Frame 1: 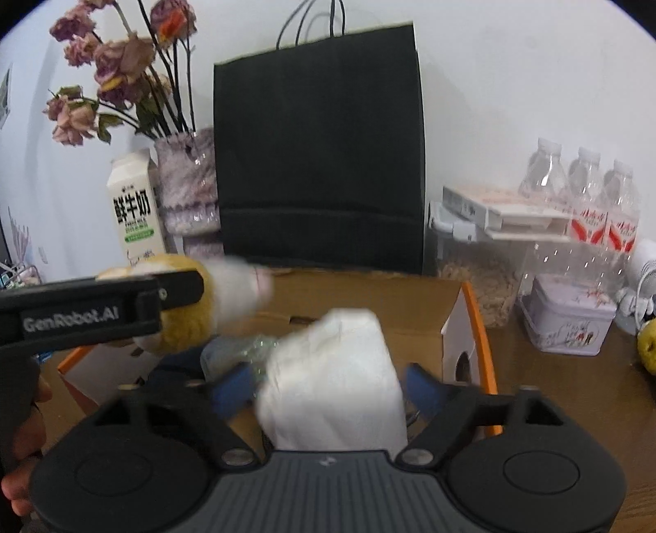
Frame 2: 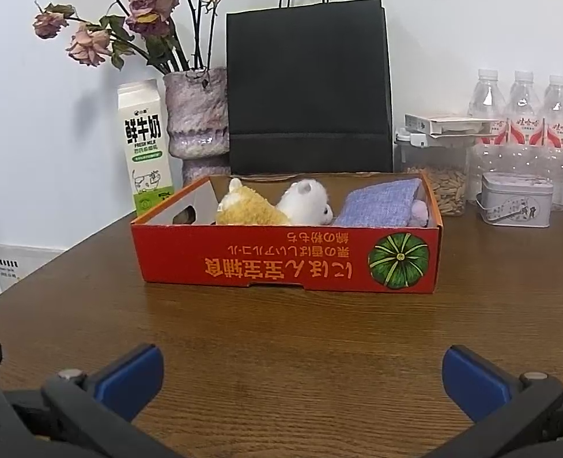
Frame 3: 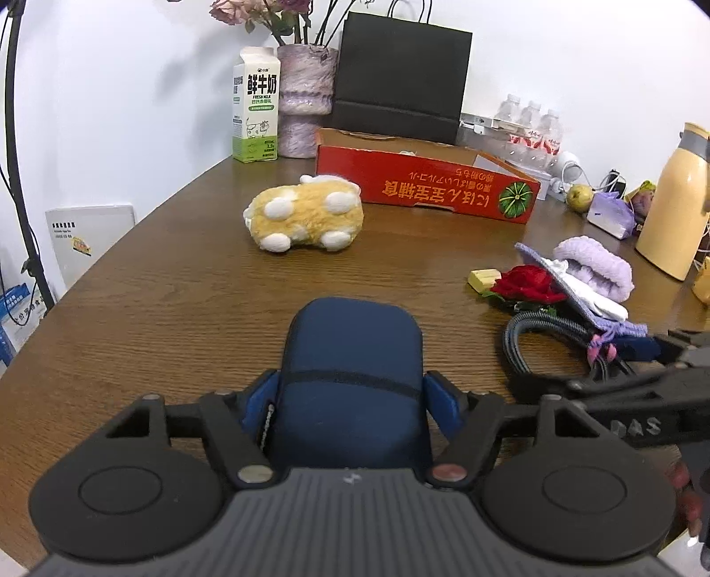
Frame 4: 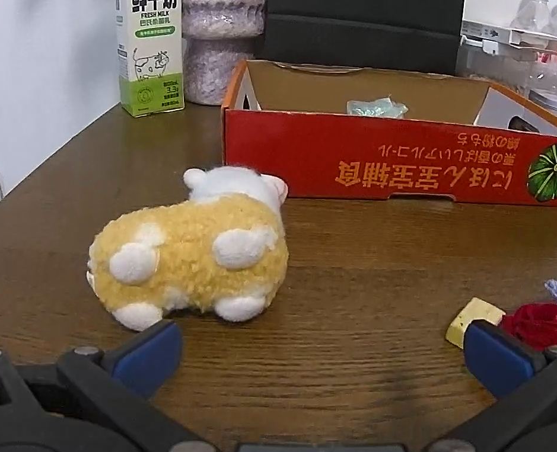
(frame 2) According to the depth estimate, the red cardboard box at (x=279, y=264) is 429 millimetres from the camera.
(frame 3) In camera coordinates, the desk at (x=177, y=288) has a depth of 228 millimetres.
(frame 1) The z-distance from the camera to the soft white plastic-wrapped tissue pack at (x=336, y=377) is 118 millimetres.
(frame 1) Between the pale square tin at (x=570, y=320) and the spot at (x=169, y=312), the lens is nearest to the spot at (x=169, y=312).
